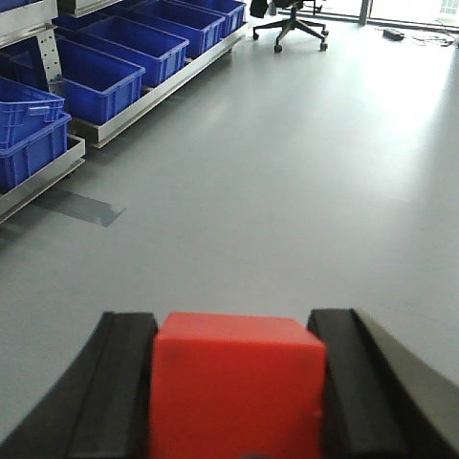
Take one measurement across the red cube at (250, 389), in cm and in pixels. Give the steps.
True size ≈ 3.4 cm
Endpoints: (152, 385), (322, 392)
Size in the image = √((322 - 152)² + (392 - 385)²) = 170 px
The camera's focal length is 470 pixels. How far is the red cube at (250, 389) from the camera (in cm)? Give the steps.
Distance = focal length × true size / size in the image = 470 × 3.4 / 170 = 9.4 cm
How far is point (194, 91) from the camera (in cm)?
282.0
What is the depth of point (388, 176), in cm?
206.8
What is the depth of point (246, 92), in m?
2.806
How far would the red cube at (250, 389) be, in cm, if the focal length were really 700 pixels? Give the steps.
Distance = focal length × true size / size in the image = 700 × 3.4 / 170 = 14.0 cm
